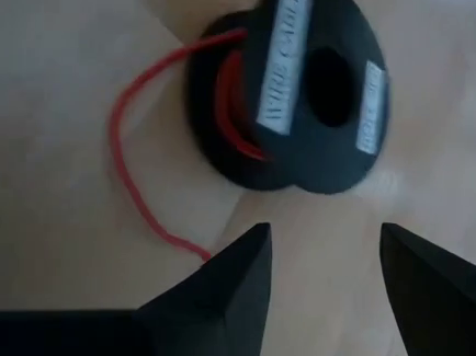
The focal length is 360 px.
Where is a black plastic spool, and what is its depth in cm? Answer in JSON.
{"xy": [317, 162], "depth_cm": 11.0}
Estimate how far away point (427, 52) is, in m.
0.219
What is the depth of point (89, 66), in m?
0.097
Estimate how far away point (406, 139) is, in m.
0.205
